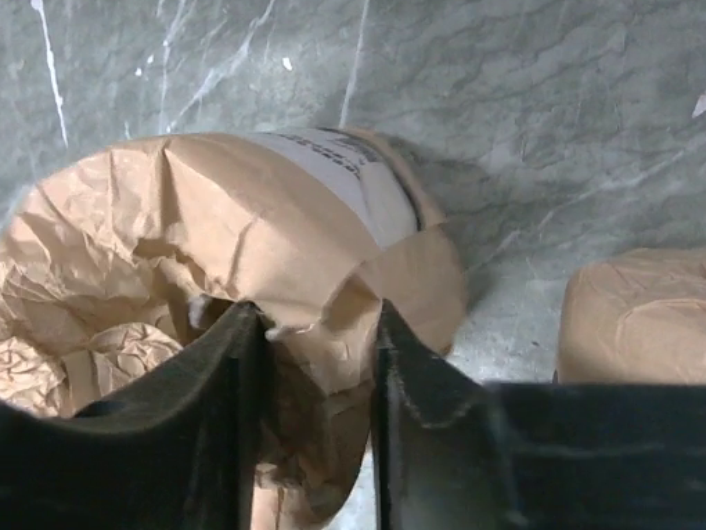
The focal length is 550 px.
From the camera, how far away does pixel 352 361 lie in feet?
0.40

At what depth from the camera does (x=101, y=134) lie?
0.988 ft

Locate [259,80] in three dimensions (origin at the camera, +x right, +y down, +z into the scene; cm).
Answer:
(-4.3, -8.5, 24.7)

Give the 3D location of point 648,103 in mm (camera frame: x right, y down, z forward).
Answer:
(100, -55, 182)

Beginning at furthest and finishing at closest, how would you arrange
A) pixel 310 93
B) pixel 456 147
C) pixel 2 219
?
pixel 2 219
pixel 310 93
pixel 456 147

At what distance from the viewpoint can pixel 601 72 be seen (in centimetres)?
18.6

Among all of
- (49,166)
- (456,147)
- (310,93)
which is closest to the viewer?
(456,147)

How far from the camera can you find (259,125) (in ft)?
0.83

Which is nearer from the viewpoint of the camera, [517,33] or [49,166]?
[517,33]

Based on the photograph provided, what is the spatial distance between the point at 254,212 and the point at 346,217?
0.03 meters

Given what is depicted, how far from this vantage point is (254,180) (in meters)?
0.13

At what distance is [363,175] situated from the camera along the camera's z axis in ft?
0.54

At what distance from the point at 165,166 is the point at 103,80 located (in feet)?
0.66

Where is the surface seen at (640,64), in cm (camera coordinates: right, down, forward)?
(9.6, -6.7, 18.0)

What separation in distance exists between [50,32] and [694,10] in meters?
0.32

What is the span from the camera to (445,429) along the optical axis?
48 millimetres

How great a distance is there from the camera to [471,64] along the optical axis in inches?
8.05

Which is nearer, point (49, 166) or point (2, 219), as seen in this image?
point (49, 166)

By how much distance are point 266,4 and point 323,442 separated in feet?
0.65

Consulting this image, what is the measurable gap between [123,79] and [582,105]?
0.23 metres

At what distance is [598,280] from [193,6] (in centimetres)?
22.3

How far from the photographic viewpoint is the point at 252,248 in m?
0.12

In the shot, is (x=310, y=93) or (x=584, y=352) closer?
(x=584, y=352)
